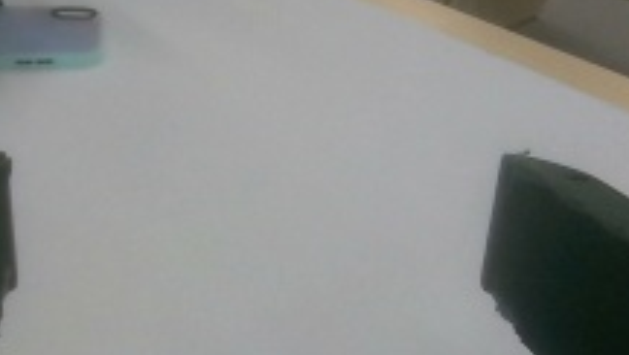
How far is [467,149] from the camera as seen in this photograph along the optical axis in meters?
0.37

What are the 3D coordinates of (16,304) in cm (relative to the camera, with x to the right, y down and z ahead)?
(-11.7, 5.1, 23.6)

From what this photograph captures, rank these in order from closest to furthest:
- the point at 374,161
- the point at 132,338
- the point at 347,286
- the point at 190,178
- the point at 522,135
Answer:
1. the point at 132,338
2. the point at 347,286
3. the point at 190,178
4. the point at 374,161
5. the point at 522,135

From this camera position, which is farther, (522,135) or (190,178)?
(522,135)

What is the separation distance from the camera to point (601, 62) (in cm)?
206.7

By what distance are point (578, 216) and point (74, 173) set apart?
0.26 metres

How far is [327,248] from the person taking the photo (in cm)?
29.0

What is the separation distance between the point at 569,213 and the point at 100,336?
0.19 meters

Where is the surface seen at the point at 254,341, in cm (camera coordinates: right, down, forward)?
(-2.3, 6.2, 24.3)

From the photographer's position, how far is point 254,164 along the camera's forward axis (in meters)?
0.33

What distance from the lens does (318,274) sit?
27.6cm

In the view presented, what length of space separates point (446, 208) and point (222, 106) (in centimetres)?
13.9

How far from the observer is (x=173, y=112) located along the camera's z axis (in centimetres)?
36.1

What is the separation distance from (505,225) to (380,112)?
292 millimetres

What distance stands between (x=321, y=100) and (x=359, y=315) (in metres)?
0.17

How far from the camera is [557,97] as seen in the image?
17.09 inches

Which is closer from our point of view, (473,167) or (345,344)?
(345,344)

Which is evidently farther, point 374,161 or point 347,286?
point 374,161

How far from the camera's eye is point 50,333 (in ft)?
0.75

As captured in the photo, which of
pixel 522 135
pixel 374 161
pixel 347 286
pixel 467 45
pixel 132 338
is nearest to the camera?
pixel 132 338

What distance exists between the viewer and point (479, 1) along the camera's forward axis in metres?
1.92

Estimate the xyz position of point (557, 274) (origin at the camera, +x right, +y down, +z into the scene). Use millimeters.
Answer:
(32, 13, 93)

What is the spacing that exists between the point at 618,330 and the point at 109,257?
219 millimetres
